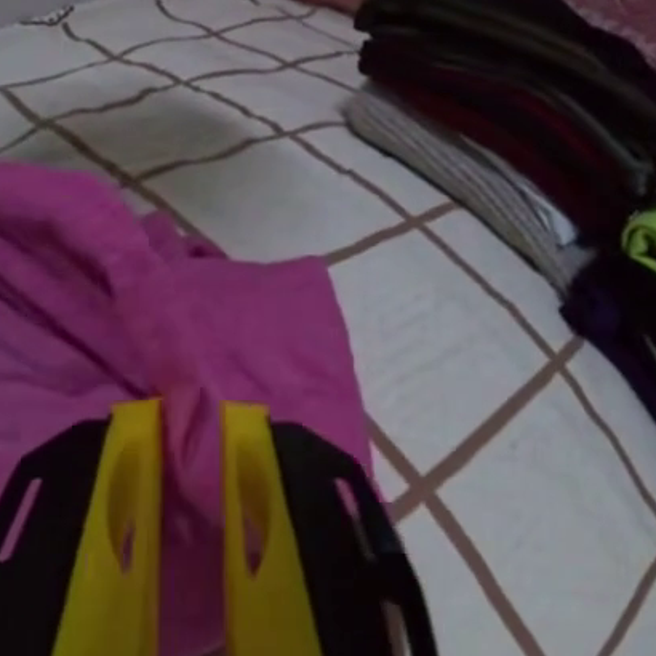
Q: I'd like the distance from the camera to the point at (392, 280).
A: 492 millimetres.
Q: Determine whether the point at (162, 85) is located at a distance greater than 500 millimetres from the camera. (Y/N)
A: Y.
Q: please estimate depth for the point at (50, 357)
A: 289 millimetres.
